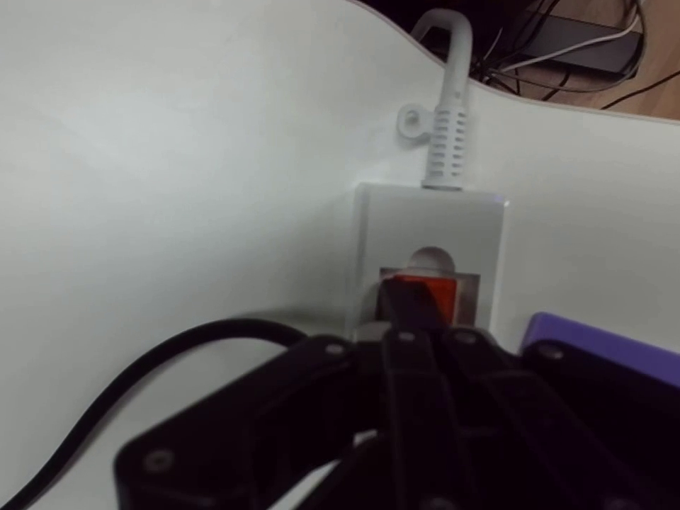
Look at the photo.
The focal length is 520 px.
Along the camera's viewing axis, the spot at (272, 38) is 192 millimetres out.
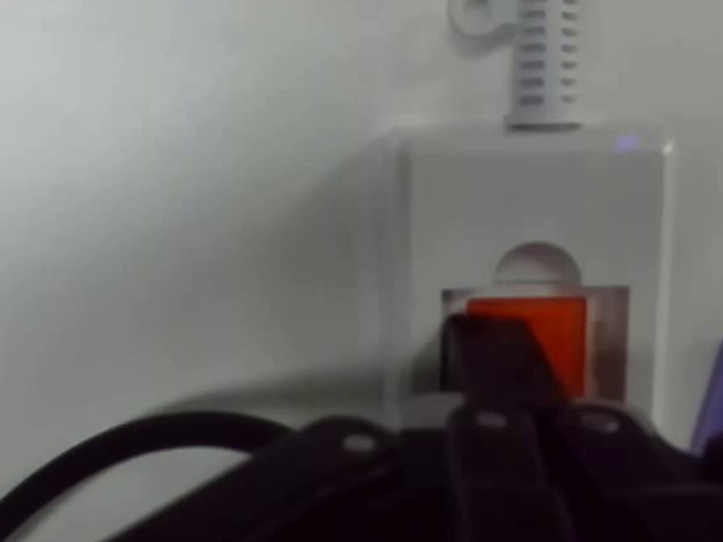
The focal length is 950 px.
Along the camera's viewing axis, the spot at (13, 186) is 194 millimetres out.
